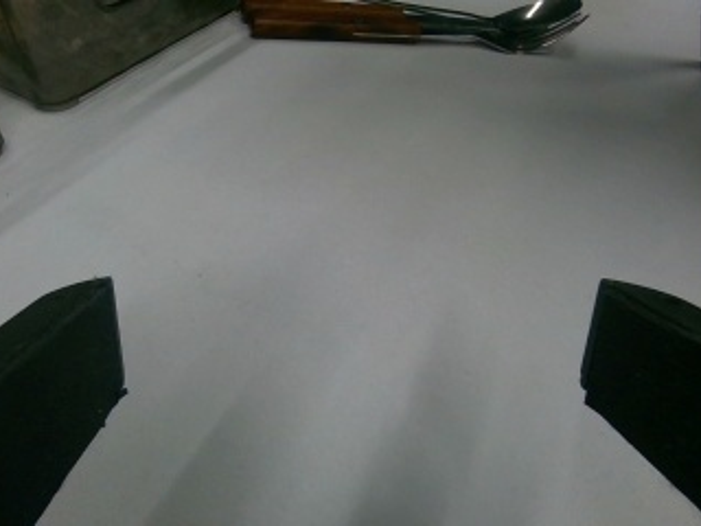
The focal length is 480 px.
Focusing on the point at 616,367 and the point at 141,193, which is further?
the point at 141,193

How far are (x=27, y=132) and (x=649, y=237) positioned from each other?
10.21 inches

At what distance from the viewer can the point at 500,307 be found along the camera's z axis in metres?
0.17

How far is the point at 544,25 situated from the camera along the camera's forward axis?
0.29 metres

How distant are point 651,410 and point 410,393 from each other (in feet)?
0.25

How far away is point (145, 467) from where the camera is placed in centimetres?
11.4

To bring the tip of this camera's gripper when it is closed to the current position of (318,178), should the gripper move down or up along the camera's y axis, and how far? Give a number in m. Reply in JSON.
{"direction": "up", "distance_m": 0.042}

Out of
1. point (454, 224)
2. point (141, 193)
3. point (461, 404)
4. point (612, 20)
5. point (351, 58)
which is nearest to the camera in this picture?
point (461, 404)

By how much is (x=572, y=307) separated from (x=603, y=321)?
10.3 centimetres

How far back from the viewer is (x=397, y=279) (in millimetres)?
169

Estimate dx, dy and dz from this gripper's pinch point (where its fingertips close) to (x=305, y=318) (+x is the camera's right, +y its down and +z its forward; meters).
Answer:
(-0.014, 0.010, 0.037)

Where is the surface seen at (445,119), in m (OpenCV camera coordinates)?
(0.046, -0.071, 0.239)

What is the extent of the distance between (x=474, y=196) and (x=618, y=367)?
13.6 centimetres

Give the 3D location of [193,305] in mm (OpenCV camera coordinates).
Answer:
(-50, 13, 146)

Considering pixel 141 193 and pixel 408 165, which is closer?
pixel 141 193

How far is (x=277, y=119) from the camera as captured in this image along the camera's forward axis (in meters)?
0.21

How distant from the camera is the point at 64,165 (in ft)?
0.57

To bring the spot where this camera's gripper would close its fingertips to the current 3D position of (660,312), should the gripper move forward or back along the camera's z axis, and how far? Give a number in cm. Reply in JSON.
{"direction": "back", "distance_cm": 4.1}

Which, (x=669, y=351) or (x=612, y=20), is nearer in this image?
(x=669, y=351)

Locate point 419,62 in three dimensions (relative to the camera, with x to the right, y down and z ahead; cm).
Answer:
(3.8, -11.3, 27.1)

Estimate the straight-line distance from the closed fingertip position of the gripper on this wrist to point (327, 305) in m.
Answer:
0.04

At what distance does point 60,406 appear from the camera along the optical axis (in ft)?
0.22

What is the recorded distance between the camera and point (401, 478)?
0.414ft

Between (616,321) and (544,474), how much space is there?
0.247 feet

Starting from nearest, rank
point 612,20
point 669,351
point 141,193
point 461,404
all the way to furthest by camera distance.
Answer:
point 669,351 < point 461,404 < point 141,193 < point 612,20

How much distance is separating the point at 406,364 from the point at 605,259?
0.10m

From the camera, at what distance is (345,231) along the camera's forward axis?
179 millimetres
